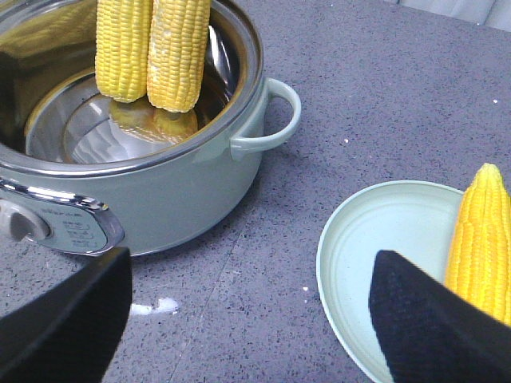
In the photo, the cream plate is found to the right of the gripper.
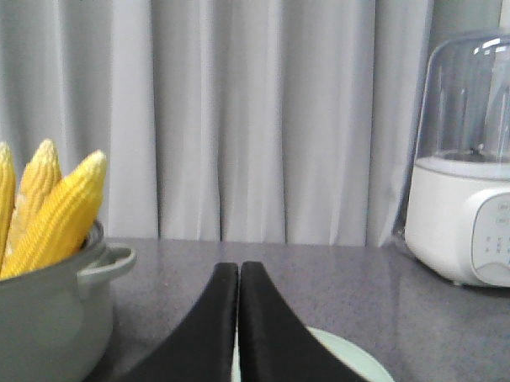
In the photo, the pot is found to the left of the gripper.
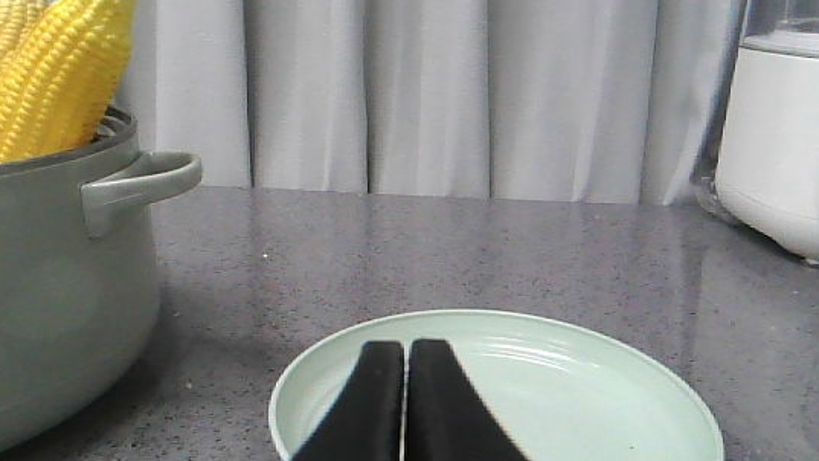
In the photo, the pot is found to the left of the gripper.
